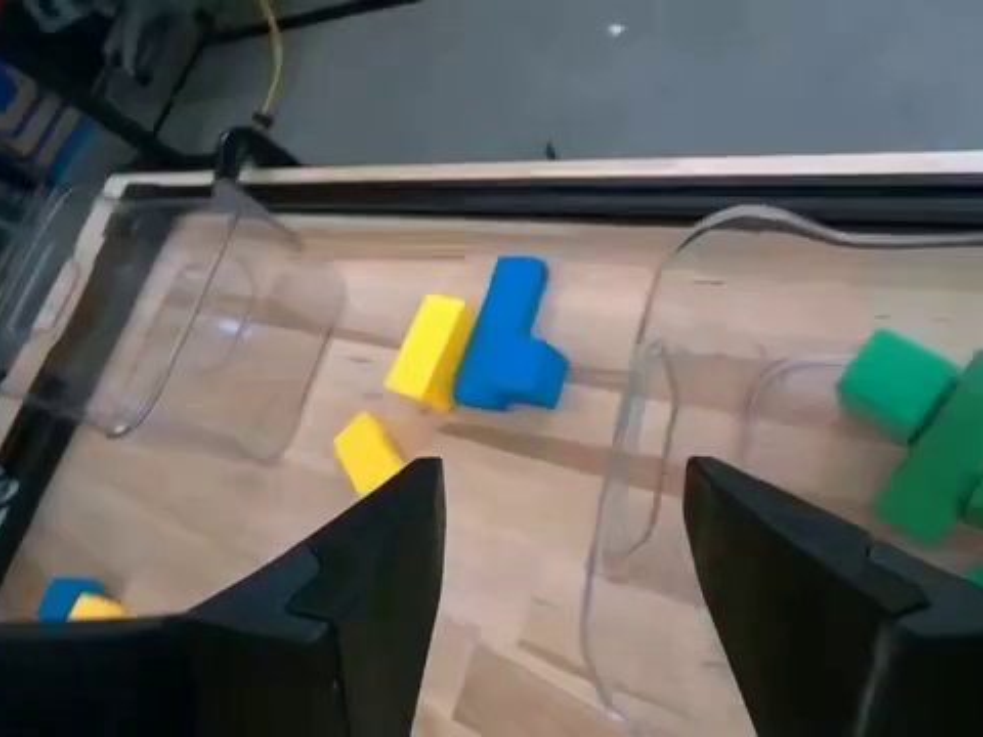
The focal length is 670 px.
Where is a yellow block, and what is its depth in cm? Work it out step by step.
Location: (422, 375)
Endpoints: (416, 398), (458, 300)
Size in the image = sqrt((458 - 416)^2 + (398 - 300)^2) = 107 px
True size: about 6.1 cm
Depth = focal length * true size / size in the image = 670 * 6.1 / 107 = 38.2 cm
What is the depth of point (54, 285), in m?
0.552
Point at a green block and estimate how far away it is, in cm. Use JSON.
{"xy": [969, 437], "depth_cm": 24.2}
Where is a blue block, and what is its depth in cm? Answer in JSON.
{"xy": [68, 586], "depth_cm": 48.0}
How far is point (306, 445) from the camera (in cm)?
44.2
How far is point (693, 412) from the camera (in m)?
0.320
